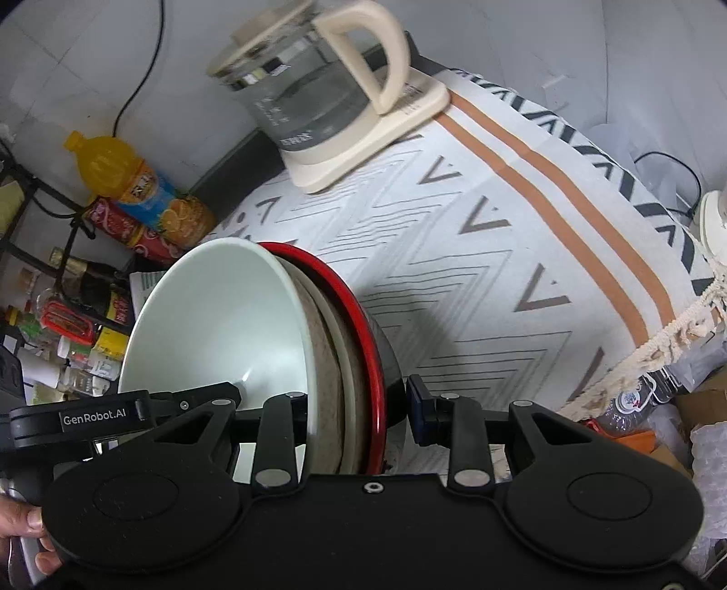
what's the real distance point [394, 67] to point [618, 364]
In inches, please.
Looks like 13.5 inches.
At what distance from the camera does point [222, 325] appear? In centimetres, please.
The depth is 18.0 centimetres.
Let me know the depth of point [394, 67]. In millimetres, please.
I'd estimate 292 millimetres.
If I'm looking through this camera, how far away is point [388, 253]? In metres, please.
Depth: 0.311 metres.
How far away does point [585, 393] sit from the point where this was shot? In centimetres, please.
Depth: 20.2 centimetres.
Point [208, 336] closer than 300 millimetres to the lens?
yes
